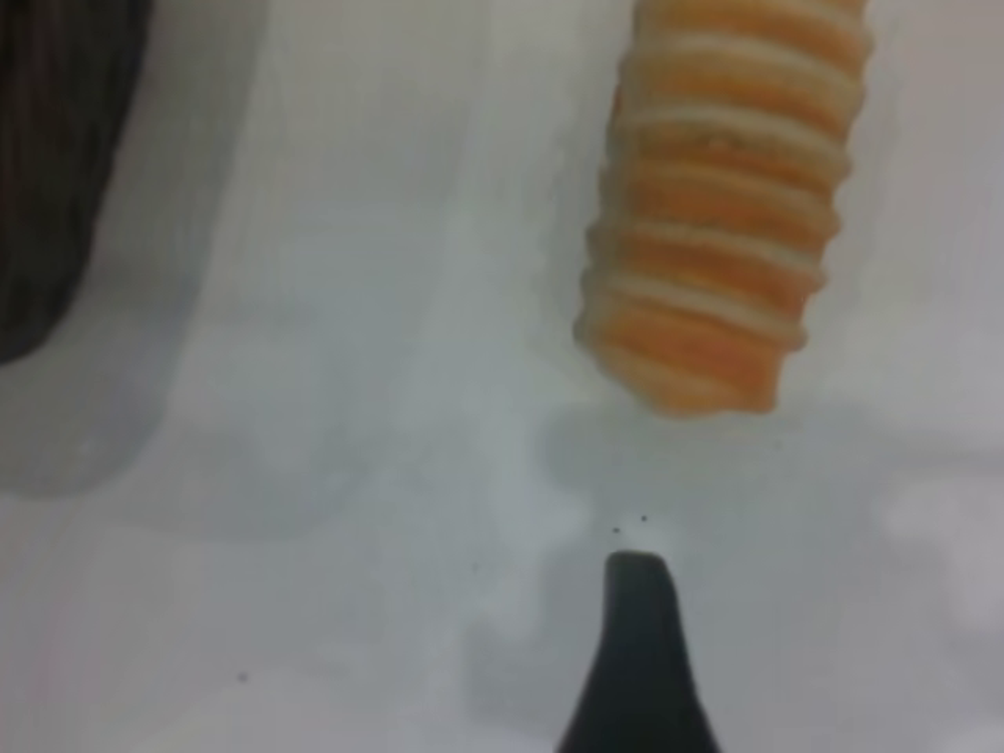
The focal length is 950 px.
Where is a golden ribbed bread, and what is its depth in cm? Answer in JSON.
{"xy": [741, 93], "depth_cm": 24.1}
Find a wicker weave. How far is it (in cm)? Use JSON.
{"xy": [71, 54], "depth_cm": 20.9}
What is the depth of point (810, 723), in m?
0.257
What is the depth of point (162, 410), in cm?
27.3
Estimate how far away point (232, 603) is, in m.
0.265
